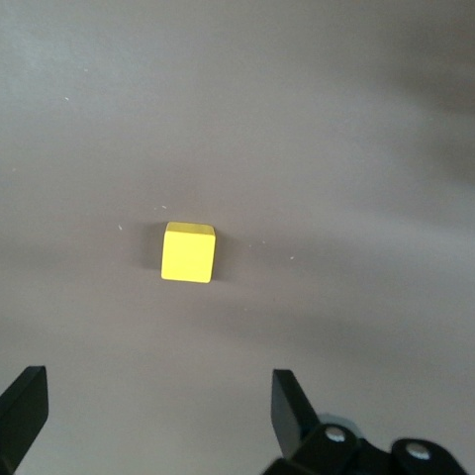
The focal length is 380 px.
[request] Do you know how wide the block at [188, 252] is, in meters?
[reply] The block at [188, 252]: about 0.051 m.
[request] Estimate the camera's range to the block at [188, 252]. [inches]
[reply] Somewhere near 14.7 in.
